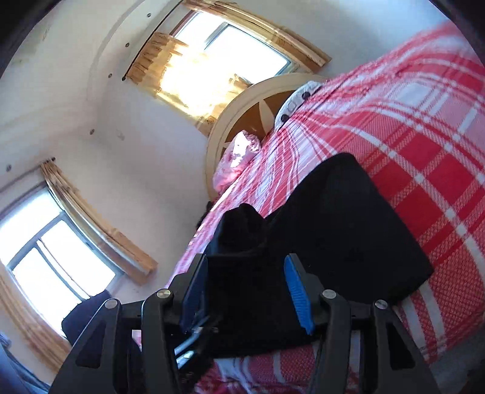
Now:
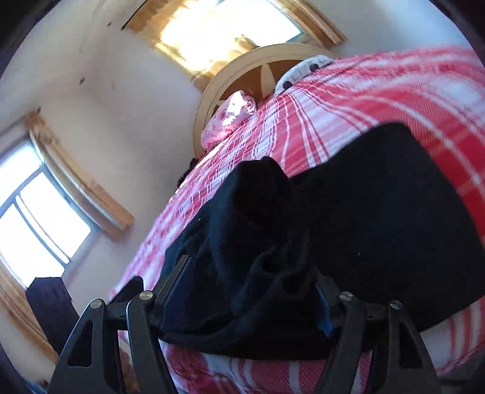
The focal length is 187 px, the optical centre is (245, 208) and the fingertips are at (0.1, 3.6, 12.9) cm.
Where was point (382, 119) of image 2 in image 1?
[339, 149]
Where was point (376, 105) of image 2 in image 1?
[341, 133]
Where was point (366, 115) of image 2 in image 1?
[331, 146]
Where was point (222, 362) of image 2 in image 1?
[229, 363]
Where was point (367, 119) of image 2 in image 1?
[330, 151]
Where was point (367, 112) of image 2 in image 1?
[333, 143]
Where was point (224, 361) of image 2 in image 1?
[230, 363]
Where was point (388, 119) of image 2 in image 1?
[343, 148]
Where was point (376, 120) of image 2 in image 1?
[335, 150]
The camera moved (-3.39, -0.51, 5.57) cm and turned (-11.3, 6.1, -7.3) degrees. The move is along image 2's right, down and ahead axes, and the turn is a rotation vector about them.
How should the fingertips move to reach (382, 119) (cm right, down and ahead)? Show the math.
Match in image 1: (339, 149)
Lens distortion: too large to triangulate
Depth ≈ 14.9 cm
Right of the camera ≈ 15.4 cm
Down from the camera ≈ -10.0 cm
Offset = (right, down, depth) - fingertips = (15.4, -10.0, 14.9) - (0.1, 3.6, 12.9) = (15.3, -13.6, 2.0) cm
Between the fingers? no
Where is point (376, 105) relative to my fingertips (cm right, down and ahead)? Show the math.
Match in image 1: (341, 133)
Lens distortion: too large to triangulate
Depth ≈ 17.8 cm
Right of the camera ≈ 18.0 cm
Down from the camera ≈ -14.2 cm
Offset = (right, down, depth) - fingertips = (18.0, -14.2, 17.8) - (0.1, 3.6, 12.9) = (17.9, -17.8, 4.9) cm
Between the fingers? no
